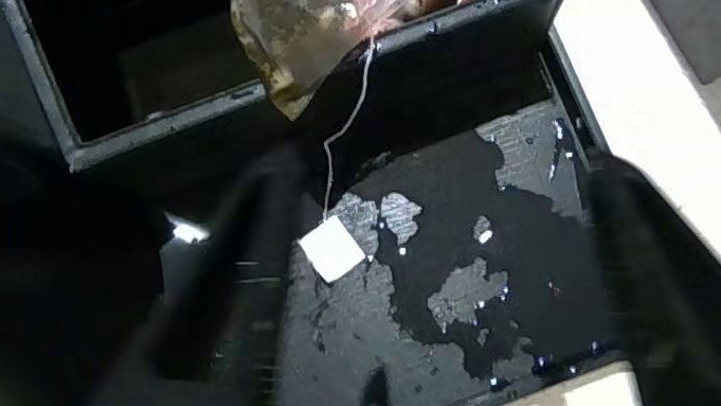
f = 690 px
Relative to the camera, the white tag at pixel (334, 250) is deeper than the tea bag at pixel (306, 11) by 2.6 inches.
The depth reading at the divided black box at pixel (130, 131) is 8.3 inches.
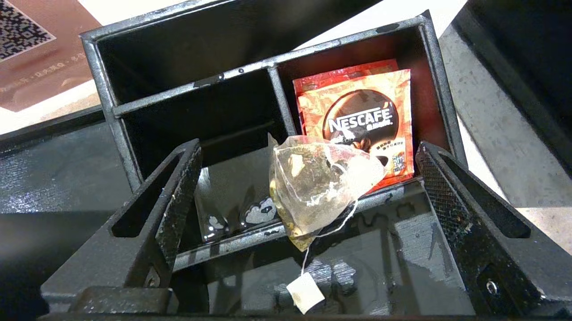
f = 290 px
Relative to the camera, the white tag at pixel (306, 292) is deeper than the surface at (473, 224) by 4.5 inches.
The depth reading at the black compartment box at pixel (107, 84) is 5.3 inches.
